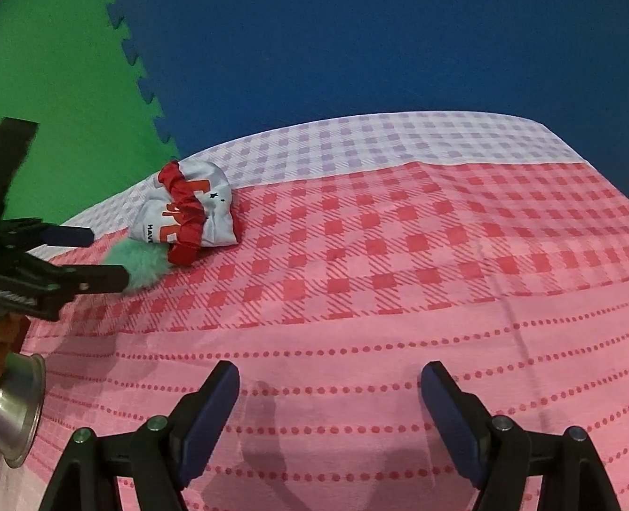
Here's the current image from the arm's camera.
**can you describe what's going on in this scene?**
a gripper with two dark fingers is held over a surface covered in a pink and red patterned cloth with a pale checked strip at the far end. a white and red fabric bundle with printing sits on the left beside something fuzzy and light green, with another black gripper-like part reaching in from the left edge. blue and green foam mats fill the background.

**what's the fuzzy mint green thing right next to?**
the white and red fabric bundle

**Is the pouch at column 211, row 213 at less than 40 cm from the camera? Return JSON.**
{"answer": true}

**What distance separates the point at column 418, row 233 from the camera (centimetres)? Return JSON.**
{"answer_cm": 17}

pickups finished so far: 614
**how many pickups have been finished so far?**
614 pickups

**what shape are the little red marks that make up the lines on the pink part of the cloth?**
they're small roundish dots lined up in rows.

**quick check: the puff at column 146, row 260 or the point at column 134, row 200 closer to cam? Return JSON.**
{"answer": "puff at column 146, row 260"}

